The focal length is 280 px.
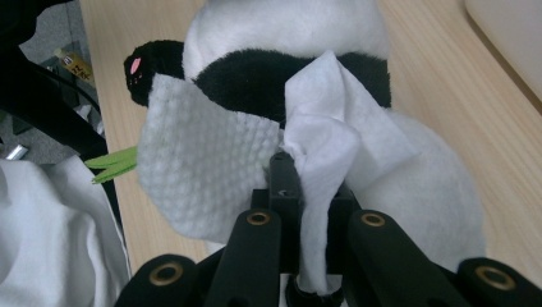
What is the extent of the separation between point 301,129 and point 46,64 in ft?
5.061

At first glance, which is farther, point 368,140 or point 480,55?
point 480,55

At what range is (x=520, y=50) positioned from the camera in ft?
0.627

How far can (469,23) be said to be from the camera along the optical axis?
229mm

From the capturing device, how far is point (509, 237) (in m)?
0.179

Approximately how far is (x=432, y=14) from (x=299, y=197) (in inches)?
9.53

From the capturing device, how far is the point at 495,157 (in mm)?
195

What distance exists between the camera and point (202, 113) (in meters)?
0.088

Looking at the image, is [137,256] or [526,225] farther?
[137,256]

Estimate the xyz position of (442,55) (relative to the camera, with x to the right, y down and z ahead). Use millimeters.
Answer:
(141, -81, 225)

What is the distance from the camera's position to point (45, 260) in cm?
26.0

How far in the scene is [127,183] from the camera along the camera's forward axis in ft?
0.793

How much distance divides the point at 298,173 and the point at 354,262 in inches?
1.33

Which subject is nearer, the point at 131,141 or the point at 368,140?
the point at 368,140

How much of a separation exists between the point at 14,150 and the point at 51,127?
89.7 centimetres

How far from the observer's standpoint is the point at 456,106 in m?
0.211

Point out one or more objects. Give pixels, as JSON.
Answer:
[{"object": "white wet wipe", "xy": [211, 178]}]

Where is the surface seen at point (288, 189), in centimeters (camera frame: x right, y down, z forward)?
(0.5, 1.0, 8.0)
